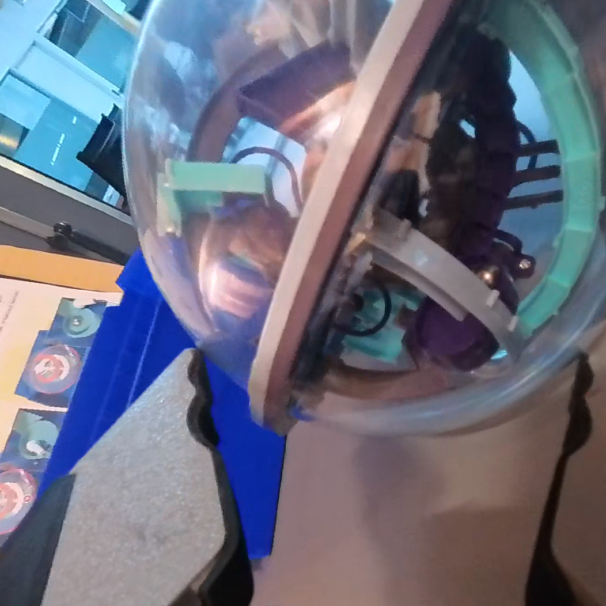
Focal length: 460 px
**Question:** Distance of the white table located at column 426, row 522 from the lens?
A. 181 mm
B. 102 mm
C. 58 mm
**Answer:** A

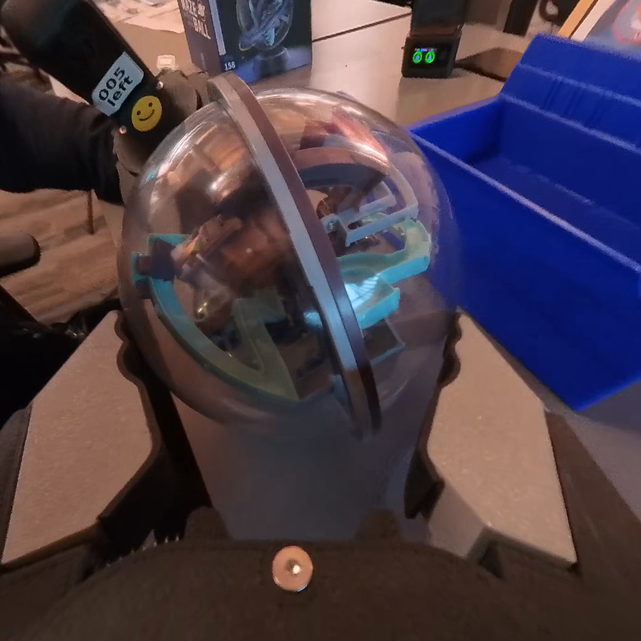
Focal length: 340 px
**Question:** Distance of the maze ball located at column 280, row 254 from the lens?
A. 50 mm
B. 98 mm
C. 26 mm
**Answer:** B

